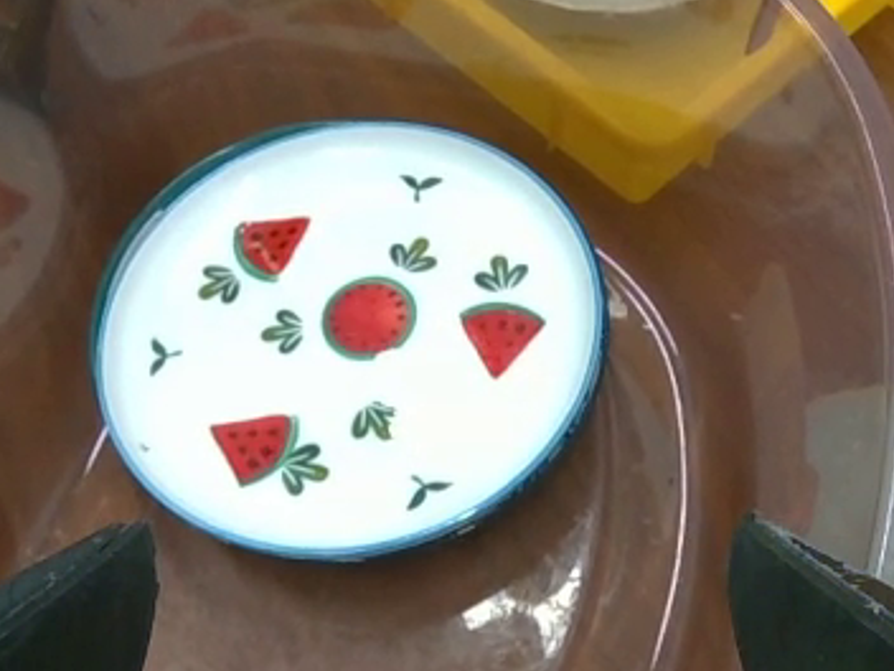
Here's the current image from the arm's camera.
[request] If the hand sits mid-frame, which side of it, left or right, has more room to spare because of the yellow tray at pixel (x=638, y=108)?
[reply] left
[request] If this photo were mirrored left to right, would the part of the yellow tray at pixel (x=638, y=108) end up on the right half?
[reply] no
